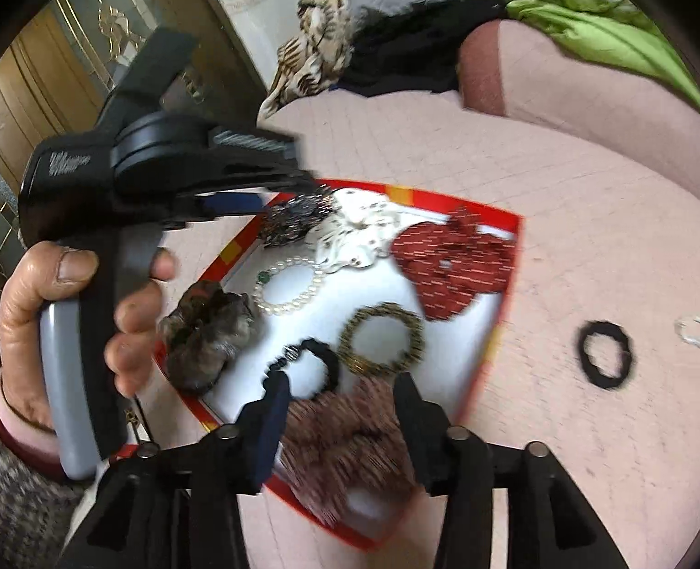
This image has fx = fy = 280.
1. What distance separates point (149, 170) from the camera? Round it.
approx. 0.07 m
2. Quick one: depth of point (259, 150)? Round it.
approx. 0.11 m
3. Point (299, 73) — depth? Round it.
approx. 0.62 m
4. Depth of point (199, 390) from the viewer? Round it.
approx. 0.19 m
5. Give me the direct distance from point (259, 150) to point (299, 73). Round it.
approx. 0.75 m
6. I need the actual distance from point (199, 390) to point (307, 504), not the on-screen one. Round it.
approx. 0.13 m
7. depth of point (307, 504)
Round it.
approx. 0.11 m
